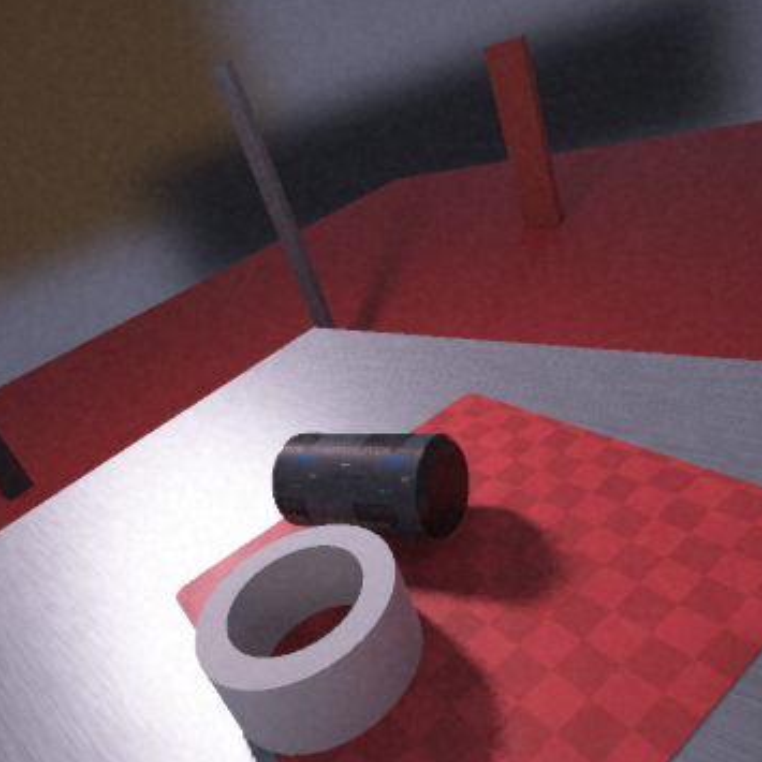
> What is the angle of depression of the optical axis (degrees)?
25
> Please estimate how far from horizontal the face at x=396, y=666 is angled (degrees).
90
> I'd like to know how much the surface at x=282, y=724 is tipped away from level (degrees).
90
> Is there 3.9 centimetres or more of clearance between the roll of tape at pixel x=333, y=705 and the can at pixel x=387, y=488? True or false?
False
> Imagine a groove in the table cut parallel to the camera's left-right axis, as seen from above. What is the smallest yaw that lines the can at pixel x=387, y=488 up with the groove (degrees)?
29
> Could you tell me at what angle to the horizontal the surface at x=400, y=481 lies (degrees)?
47
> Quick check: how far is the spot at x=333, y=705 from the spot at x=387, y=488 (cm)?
12.8
